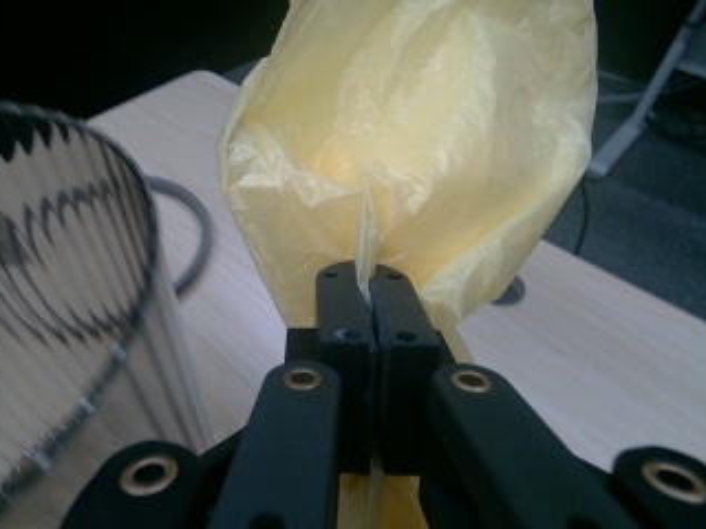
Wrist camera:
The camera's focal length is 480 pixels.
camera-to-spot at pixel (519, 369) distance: 41.3cm
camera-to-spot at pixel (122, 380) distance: 12.6cm
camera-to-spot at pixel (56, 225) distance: 22.2cm
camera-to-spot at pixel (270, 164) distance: 13.7cm
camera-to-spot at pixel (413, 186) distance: 12.9cm
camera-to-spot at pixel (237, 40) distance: 162.5cm
